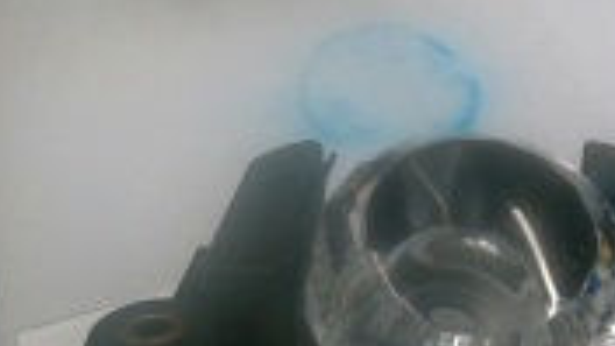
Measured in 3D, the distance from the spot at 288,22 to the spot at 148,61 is 4.0 cm.
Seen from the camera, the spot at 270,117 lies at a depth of 20.2 cm.
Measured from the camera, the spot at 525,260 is 8.5 cm away.
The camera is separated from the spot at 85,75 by 21.4 cm.
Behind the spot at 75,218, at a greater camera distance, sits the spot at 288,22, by 3.2 cm.
